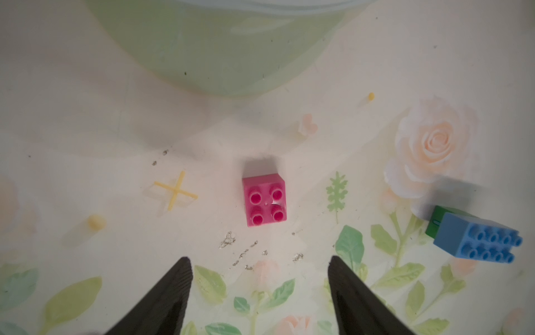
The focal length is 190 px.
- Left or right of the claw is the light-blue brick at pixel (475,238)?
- right
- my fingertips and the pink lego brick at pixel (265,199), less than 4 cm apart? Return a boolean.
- false
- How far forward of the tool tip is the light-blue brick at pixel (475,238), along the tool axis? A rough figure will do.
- 2 in
